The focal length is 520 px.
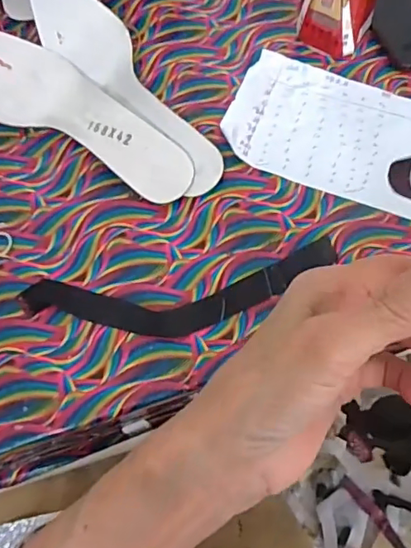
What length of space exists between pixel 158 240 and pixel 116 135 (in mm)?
104

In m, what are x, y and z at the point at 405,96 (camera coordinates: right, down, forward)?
(0.199, -0.177, 0.487)

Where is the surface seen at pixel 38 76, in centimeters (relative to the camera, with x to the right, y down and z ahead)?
(-15.4, -18.4, 48.8)

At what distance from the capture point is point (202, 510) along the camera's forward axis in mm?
216

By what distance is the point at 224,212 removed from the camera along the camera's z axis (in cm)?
45.2

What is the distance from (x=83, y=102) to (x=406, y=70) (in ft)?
1.049

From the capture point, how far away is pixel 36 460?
470 mm

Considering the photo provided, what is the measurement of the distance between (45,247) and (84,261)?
37 millimetres

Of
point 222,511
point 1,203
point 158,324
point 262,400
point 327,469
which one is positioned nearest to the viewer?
point 262,400

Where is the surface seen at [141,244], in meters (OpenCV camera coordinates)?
(-0.053, -0.026, 0.449)

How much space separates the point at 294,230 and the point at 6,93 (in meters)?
0.289

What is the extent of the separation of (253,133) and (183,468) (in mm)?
345

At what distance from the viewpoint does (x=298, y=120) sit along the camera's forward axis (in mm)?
481

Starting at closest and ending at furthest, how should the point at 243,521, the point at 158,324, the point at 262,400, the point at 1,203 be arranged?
the point at 262,400
the point at 158,324
the point at 1,203
the point at 243,521

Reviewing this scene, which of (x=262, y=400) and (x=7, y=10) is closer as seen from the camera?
(x=262, y=400)

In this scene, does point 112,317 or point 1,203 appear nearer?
point 112,317

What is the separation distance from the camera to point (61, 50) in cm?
49.6

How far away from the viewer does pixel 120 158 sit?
1.510 ft

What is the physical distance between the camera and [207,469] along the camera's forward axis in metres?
0.206

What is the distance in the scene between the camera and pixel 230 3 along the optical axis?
0.547 m

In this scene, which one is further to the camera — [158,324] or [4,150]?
[4,150]

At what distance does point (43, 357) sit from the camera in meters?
0.419

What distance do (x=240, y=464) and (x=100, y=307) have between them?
245 mm
